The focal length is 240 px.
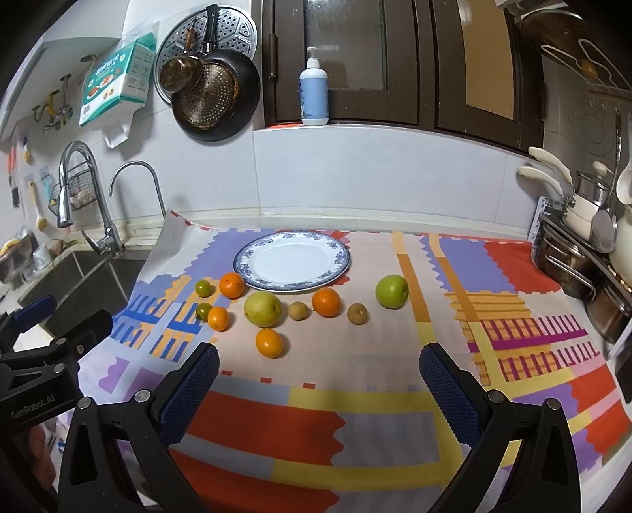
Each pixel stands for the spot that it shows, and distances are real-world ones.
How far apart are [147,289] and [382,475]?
1.599ft

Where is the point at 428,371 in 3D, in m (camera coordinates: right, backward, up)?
(0.049, -0.095, -0.045)

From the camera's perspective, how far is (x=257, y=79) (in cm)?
38.2

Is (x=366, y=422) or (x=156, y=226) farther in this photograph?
(x=156, y=226)

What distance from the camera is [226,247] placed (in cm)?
52.3

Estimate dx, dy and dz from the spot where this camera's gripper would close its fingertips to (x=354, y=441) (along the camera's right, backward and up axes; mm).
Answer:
(33, -63, -128)

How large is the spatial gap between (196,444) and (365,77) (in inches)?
28.33

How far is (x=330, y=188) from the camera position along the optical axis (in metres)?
0.516

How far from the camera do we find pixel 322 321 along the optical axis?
33.3cm

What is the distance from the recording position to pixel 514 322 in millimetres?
301

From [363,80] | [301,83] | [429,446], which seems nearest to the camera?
[429,446]

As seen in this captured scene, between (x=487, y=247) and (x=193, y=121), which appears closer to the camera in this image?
(x=193, y=121)

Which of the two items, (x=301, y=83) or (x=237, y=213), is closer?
(x=301, y=83)

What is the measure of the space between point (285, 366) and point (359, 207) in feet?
1.277

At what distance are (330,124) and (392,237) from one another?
11.43 inches

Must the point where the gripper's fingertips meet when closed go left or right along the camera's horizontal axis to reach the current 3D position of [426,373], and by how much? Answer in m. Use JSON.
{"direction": "right", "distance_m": 0.048}

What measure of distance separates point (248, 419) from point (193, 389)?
173 millimetres

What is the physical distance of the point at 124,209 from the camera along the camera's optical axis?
597 mm

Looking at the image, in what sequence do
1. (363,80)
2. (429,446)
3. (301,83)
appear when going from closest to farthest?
(429,446)
(301,83)
(363,80)

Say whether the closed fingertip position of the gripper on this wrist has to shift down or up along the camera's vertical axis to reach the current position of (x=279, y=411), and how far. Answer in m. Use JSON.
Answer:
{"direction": "down", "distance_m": 0.110}

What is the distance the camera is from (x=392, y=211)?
20.75 inches

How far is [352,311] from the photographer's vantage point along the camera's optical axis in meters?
0.323

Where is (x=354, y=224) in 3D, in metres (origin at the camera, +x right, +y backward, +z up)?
(0.078, -0.541, 0.106)

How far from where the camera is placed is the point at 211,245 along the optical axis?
21.03 inches

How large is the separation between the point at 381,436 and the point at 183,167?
2.208 ft

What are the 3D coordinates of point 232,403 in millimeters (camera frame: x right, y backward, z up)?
(-96, -227, -144)

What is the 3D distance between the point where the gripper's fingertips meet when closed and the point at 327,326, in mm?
200
